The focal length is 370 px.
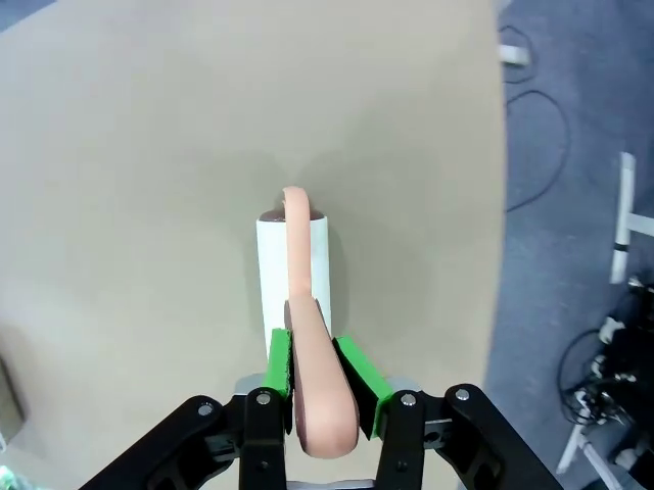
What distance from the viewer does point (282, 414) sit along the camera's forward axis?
0.097 meters

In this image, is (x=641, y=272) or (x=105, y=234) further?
(x=641, y=272)

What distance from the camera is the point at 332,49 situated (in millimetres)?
230

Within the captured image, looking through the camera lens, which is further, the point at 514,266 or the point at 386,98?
the point at 514,266

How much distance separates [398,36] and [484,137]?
9.5 centimetres

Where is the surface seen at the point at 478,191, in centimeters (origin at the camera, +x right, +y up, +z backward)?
(10.8, 4.3, -24.6)

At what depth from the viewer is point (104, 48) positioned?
0.233m

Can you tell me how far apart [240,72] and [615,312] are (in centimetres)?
143.8

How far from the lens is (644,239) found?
996 millimetres

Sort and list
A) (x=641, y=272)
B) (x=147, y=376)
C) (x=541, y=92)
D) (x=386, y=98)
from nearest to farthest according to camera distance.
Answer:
(x=386, y=98) → (x=147, y=376) → (x=541, y=92) → (x=641, y=272)

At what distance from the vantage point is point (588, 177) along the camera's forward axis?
3.170 feet

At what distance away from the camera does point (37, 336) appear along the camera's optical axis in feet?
0.971

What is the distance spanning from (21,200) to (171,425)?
1.053 ft

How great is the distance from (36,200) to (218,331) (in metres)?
0.216

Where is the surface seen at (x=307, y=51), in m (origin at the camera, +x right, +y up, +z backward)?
(-0.015, 0.140, -0.231)

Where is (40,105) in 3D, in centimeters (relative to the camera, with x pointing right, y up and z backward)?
(-26.5, 13.4, -24.5)

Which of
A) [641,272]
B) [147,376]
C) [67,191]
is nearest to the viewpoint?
[67,191]

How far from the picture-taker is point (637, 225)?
909 mm

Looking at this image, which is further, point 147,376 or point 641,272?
point 641,272

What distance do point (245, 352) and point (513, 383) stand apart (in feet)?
3.841

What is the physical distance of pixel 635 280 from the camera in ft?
3.342

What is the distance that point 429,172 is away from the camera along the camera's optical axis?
0.806ft

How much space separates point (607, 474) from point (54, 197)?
1.706 m
